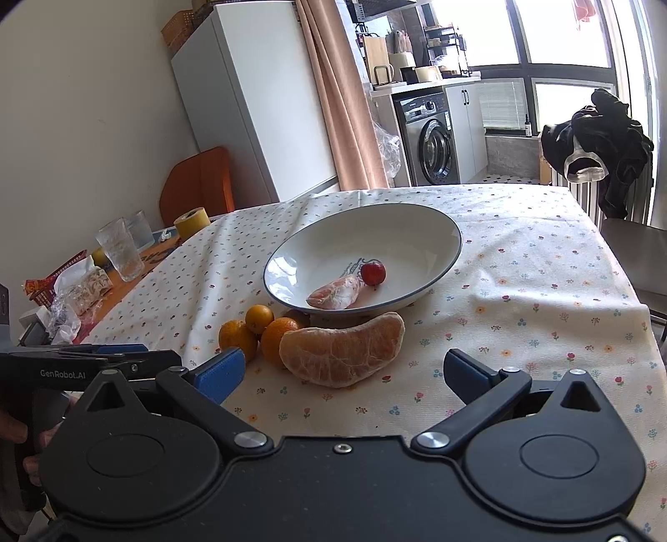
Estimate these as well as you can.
Prompt: What's the real length of the peeled segment located at [334, 358], longest dimension in centimeters? Answer in JSON.
Response: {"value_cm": 8.6}

Prompt: Report the depth value at the peeled segment located at [334, 358]. (in centimeters) Answer in JSON.
Response: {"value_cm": 21.6}

Prompt: gripper aperture needed for the peeled segment located at [334, 358] in centimeters? Answer in JSON.
Response: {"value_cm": 4.1}

Prompt: Does the flowered cloth or the white bowl sit farther from the camera? Answer in JSON.
Response: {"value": "white bowl"}

Prompt: How far off is the small red fruit located at [374, 273] from whoever took this picture in centimeters? Answer in JSON.
Response: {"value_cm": 29.8}

